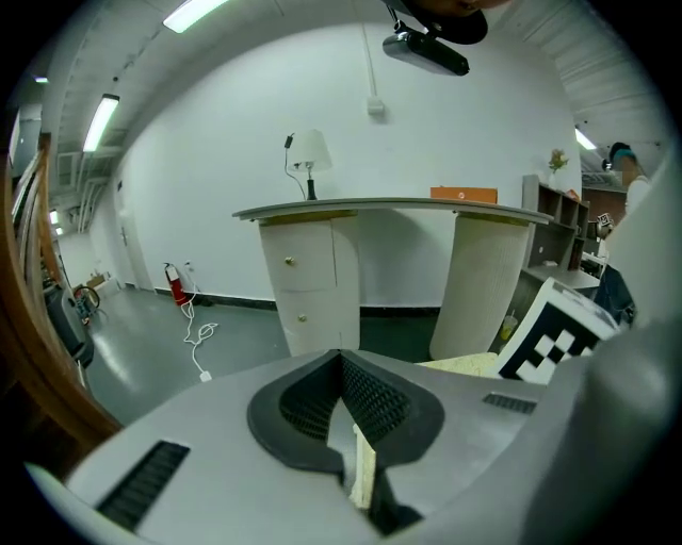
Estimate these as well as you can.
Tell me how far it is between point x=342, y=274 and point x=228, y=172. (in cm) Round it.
About 111 cm.
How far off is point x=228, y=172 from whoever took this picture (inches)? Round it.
About 35 in.
